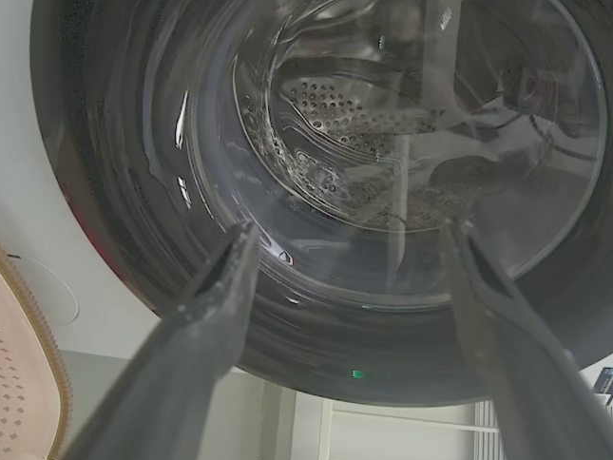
Operator: Say the depth of the point at (471, 67). Give it in mm. Number only.
Robot: 336
Operator: How far is the point at (381, 82) located from the point at (471, 67), in mm? Number only.
Robot: 73
Operator: I want the one farther from the camera, the point at (578, 111) or the point at (452, 147).
Robot: point at (452, 147)
Operator: How far is the point at (14, 105) from me, looking through this camera, in mm? Number only.
Robot: 415
